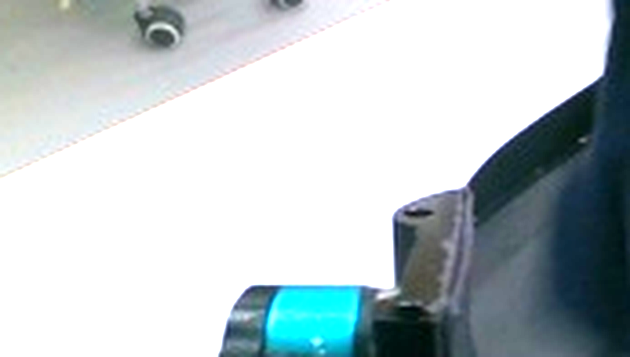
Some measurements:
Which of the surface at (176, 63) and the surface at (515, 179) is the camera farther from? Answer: The surface at (176, 63).
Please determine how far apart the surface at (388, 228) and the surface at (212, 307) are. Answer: Approx. 6.2 cm.
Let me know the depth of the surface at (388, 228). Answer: Approx. 27.0 cm.
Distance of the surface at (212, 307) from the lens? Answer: Approx. 25.6 cm.
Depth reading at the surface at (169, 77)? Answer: Approx. 127.7 cm.
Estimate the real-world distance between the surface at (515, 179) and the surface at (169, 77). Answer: Approx. 106.6 cm.
